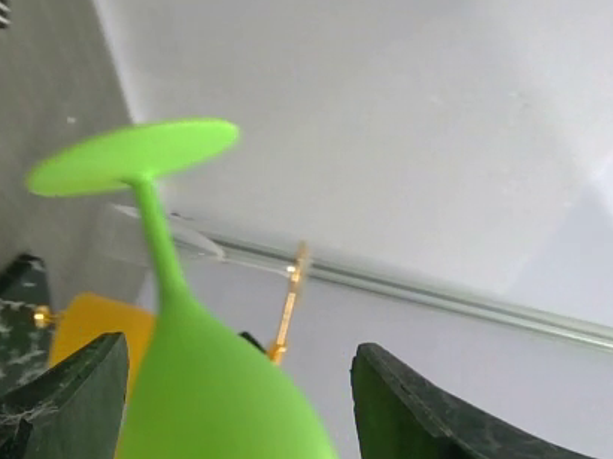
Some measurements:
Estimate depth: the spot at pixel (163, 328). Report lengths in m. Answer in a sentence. The spot at pixel (163, 328) is at a depth of 0.20 m.
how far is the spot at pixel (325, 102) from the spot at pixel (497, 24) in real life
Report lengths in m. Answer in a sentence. The spot at pixel (497, 24) and the spot at pixel (325, 102) are 0.21 m apart.
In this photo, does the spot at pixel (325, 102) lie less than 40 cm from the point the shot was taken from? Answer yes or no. No.
